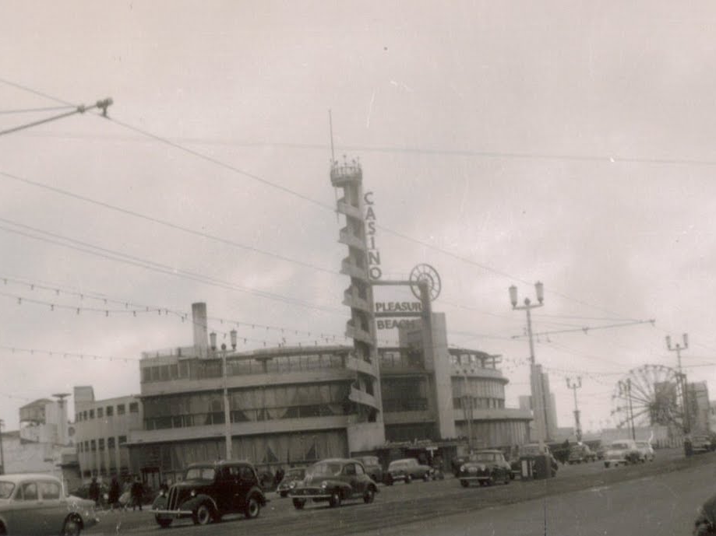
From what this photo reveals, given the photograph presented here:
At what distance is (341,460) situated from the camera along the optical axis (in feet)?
110

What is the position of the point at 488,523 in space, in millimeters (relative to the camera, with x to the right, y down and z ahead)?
(2786, 5474, 20454)

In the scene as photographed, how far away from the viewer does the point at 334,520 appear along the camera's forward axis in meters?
24.2

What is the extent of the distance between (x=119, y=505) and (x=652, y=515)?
32702 mm

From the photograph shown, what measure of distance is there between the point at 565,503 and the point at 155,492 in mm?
31090

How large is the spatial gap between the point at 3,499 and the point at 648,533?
14.1 metres

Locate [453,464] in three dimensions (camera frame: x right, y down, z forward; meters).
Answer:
(6.41, 13.19, 63.88)

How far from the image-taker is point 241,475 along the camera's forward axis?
96.2 ft

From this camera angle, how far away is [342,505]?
111ft

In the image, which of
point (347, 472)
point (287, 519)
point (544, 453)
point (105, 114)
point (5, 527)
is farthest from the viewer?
point (544, 453)

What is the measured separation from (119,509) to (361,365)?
35902 millimetres

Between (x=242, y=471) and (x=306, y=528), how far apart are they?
809cm

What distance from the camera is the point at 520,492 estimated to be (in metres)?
32.9

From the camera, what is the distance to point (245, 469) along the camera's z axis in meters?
29.8

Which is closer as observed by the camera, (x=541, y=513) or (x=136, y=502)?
(x=541, y=513)

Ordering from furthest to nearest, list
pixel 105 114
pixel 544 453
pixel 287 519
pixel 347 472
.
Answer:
pixel 544 453
pixel 347 472
pixel 287 519
pixel 105 114

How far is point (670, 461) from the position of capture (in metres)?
55.3

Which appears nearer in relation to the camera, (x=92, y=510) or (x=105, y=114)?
(x=105, y=114)

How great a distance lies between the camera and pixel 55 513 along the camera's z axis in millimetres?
22981

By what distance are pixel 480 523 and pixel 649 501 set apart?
19.6 ft

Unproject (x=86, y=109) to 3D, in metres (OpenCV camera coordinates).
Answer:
(-4.30, -2.51, 15.10)

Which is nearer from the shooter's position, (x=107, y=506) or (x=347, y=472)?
(x=347, y=472)

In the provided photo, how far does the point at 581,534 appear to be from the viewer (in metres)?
17.0
